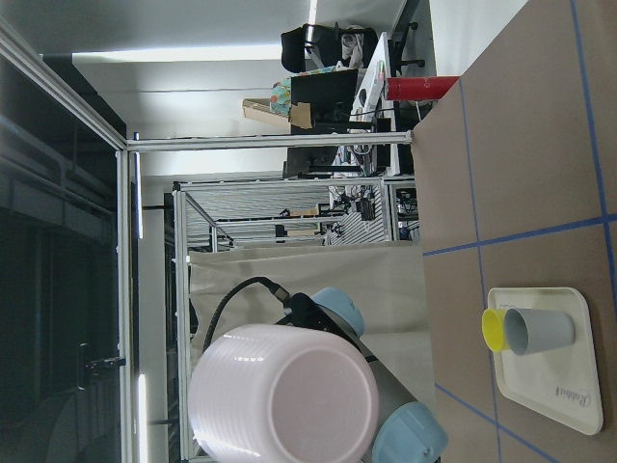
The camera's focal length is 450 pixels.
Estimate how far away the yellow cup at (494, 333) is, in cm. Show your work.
Actual size ≈ 7.5 cm
Endpoints: (493, 308), (496, 351)
Size in the image = √((496 - 493)² + (351 - 308)²) = 43 px
Depth = focal length · actual size / size in the image = 450 · 7.5 / 43 = 78.5 cm
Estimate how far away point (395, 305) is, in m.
1.959
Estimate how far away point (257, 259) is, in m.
1.958
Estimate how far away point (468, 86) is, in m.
1.029
